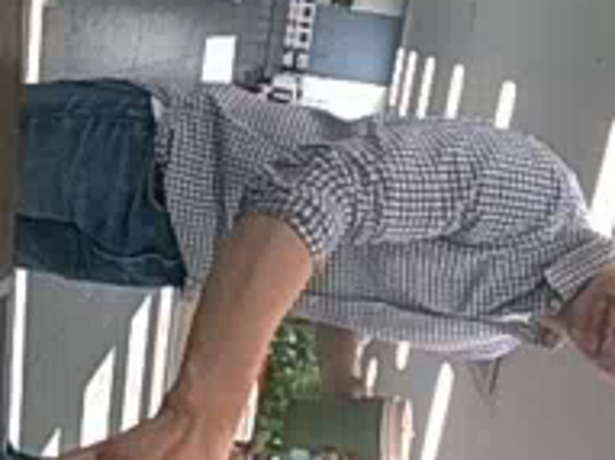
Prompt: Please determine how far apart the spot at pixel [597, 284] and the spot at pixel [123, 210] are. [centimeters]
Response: roughly 66.2cm

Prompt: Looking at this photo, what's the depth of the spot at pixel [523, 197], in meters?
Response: roughly 0.871m

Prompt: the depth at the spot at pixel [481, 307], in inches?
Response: roughly 36.1in

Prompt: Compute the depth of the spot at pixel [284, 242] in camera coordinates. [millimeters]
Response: roughly 708mm

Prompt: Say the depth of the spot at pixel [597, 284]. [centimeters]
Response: roughly 87.2cm

